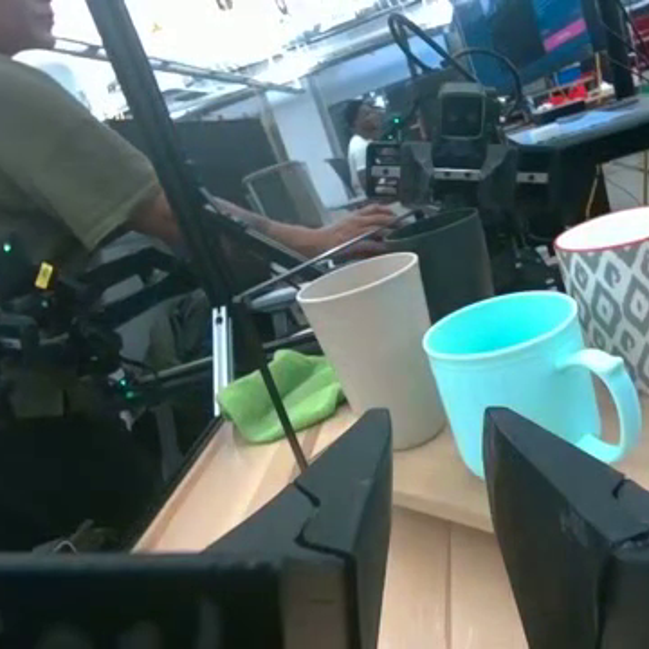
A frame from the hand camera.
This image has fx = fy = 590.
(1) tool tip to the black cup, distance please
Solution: 325 millimetres
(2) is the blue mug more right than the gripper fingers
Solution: Yes
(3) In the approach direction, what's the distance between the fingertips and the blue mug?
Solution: 166 millimetres
